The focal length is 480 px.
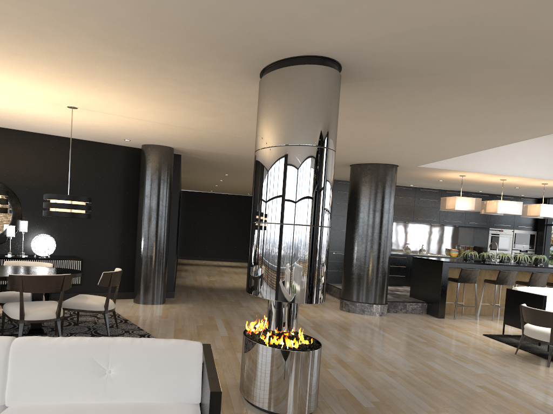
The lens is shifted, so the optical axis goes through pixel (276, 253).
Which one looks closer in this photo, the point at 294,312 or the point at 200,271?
the point at 294,312

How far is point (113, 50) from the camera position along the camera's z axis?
12.1ft

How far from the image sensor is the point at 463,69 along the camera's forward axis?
3580mm

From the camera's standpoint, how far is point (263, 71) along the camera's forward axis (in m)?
3.92

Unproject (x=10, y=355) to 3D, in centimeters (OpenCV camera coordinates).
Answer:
(-133, 52, 238)

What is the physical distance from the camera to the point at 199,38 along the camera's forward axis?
332 centimetres

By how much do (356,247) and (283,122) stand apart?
17.6ft

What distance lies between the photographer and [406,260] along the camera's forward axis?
39.2 ft

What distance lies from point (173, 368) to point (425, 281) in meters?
7.62

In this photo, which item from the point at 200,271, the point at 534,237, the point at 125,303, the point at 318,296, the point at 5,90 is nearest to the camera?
the point at 318,296

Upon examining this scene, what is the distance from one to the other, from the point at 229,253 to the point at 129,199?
35.6 feet

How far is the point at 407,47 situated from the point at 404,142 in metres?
3.35

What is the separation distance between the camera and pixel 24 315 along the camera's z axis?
16.3 ft

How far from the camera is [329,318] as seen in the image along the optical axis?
8.07 m

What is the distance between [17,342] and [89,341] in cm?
35

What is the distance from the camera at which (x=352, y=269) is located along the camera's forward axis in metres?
8.77

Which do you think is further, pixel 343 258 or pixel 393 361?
pixel 343 258

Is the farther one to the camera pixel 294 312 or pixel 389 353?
pixel 389 353

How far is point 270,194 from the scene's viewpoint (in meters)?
3.69

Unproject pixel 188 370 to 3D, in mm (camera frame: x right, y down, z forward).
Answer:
(-468, 627, 2540)

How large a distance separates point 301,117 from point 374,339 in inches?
157

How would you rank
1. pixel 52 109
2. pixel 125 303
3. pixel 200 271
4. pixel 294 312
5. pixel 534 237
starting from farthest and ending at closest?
pixel 200 271 → pixel 534 237 → pixel 125 303 → pixel 52 109 → pixel 294 312

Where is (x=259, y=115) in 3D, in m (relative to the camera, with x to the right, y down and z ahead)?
(-0.14, -1.12, 3.90)
